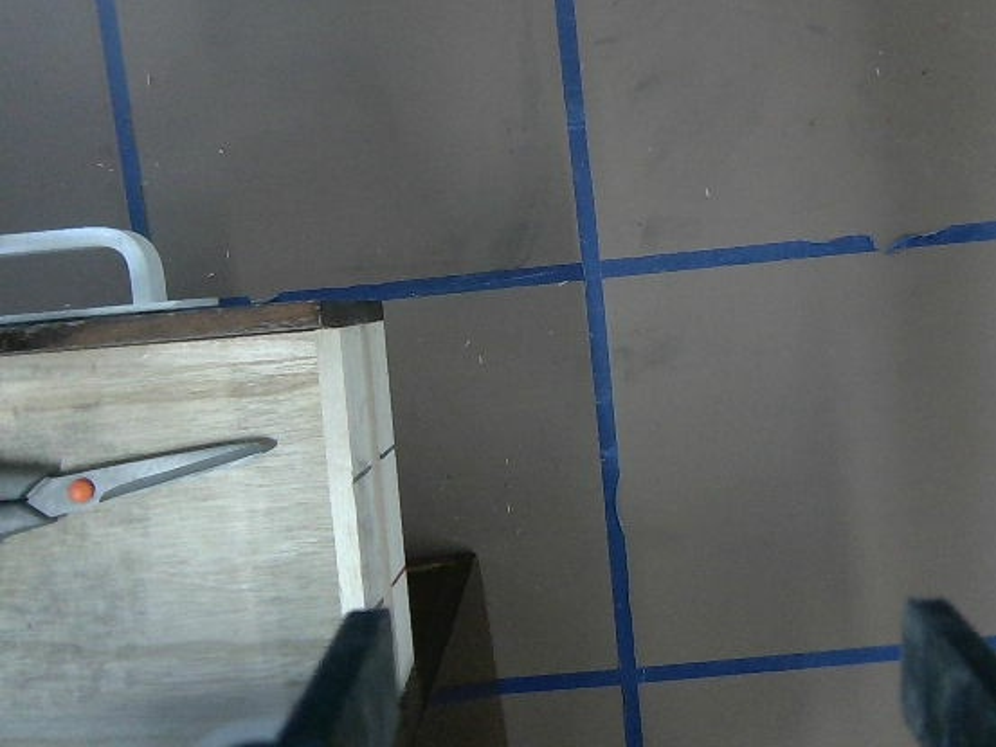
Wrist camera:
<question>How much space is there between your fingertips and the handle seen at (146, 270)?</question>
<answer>24.3 centimeters in a straight line.</answer>
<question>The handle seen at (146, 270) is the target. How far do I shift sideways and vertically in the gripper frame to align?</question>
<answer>You'd move 17.6 centimeters to the left and 5.9 centimeters up.</answer>
